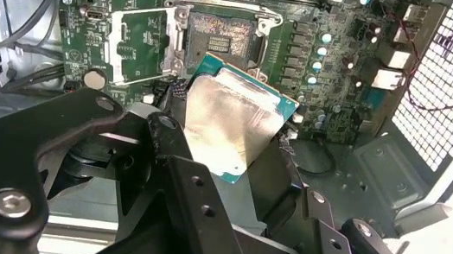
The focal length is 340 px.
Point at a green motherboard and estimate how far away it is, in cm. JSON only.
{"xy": [290, 11], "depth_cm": 29.2}
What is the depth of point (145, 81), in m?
0.33
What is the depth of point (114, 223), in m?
0.23
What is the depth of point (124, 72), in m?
0.33
